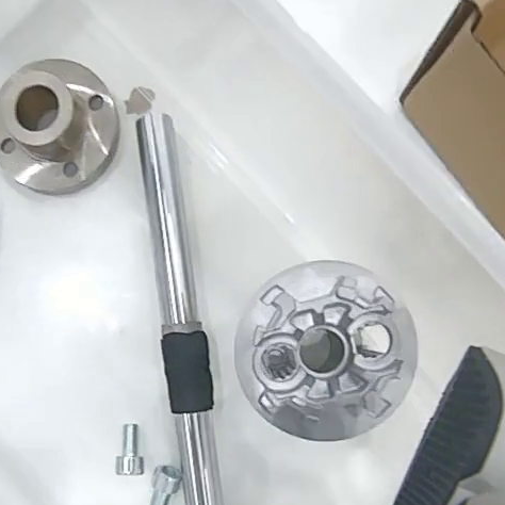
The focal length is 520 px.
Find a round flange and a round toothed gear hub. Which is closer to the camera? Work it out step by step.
Round flange: pixel (54, 123), depth ≈ 20.5 cm
Round toothed gear hub: pixel (324, 342), depth ≈ 16.5 cm
Compare the depths: 16.5 < 20.5
Answer: round toothed gear hub
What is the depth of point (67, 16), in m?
0.225
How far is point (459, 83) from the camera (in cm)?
16.8
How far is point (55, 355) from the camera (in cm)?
22.7
